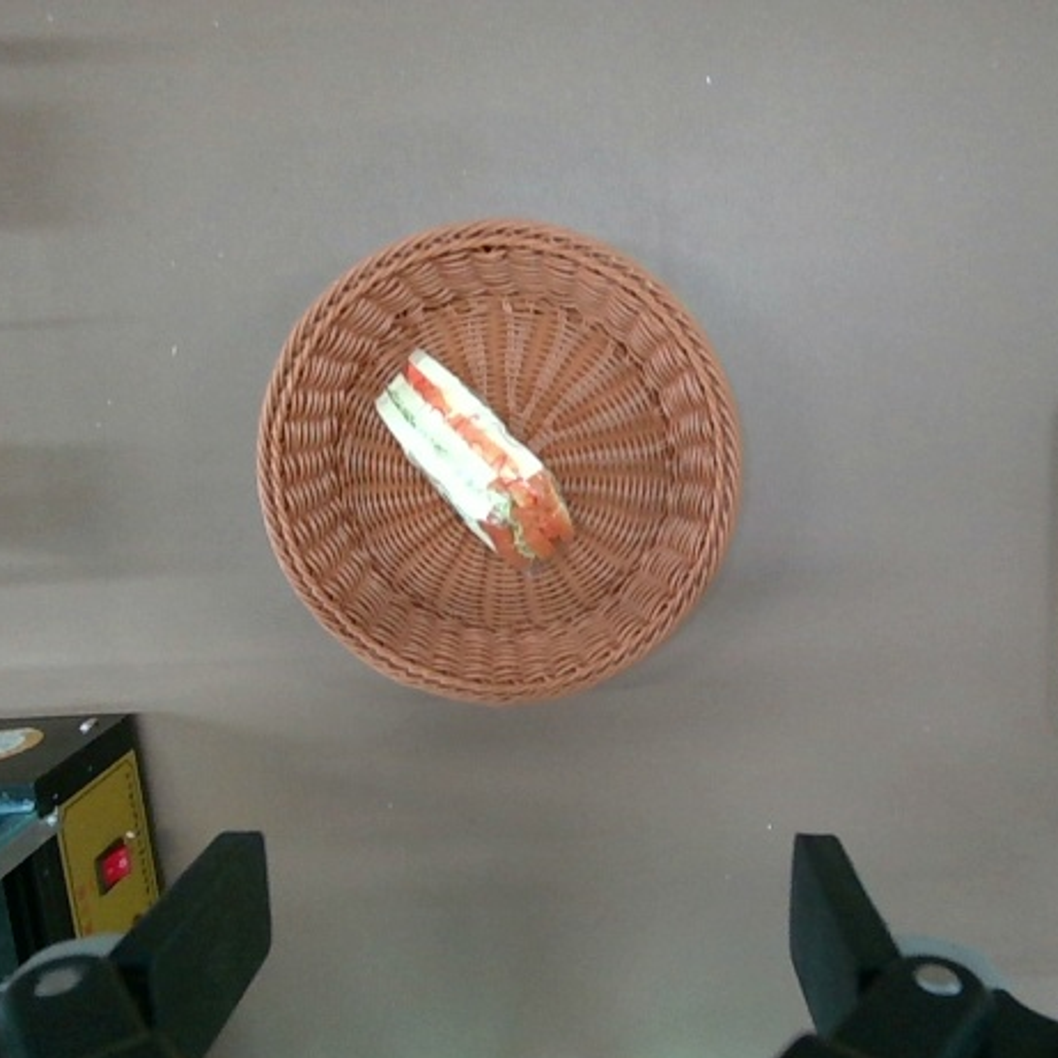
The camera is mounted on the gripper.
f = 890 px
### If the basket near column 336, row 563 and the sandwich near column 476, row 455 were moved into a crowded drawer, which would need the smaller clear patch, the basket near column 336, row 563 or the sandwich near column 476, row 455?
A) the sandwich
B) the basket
A

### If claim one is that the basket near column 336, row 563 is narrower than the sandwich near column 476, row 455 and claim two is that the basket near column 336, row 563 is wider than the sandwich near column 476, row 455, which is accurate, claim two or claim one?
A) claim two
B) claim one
A

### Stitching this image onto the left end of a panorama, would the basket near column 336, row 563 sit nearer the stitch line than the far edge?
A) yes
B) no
B

